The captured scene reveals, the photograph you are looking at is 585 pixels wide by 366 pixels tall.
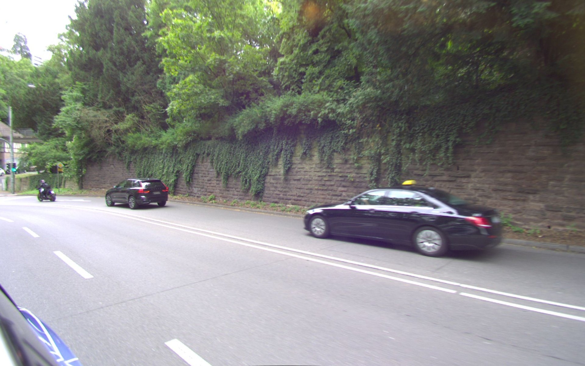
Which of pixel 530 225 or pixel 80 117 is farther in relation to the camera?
pixel 80 117

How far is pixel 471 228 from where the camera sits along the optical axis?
5.85m

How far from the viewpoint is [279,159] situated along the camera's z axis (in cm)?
1474

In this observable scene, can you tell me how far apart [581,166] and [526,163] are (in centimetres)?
106

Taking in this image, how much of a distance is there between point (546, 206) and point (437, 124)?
360 cm

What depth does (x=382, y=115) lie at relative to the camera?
11.0m

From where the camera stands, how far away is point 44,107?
36.6m

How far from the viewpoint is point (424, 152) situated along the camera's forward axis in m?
9.99

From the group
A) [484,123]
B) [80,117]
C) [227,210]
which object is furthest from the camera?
[80,117]

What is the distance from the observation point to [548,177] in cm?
778

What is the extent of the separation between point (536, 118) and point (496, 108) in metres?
0.95

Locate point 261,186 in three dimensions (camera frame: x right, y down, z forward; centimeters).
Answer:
(-135, 22, 1544)

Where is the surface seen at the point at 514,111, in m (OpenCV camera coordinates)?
(6.19, -1.87, 8.30)

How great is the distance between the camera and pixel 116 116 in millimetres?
26070

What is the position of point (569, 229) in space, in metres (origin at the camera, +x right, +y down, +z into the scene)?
(6.84, 1.12, 7.37)

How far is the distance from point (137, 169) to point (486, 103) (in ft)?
79.3

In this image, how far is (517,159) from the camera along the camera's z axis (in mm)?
8269

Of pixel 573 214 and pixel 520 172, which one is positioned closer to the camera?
pixel 573 214

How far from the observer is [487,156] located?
347 inches

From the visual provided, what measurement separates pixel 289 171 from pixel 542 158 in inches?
362

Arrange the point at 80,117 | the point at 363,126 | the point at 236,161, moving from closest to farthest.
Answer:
the point at 363,126 → the point at 236,161 → the point at 80,117

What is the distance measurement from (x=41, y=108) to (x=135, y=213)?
31.2 m

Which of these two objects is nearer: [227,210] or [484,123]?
[484,123]
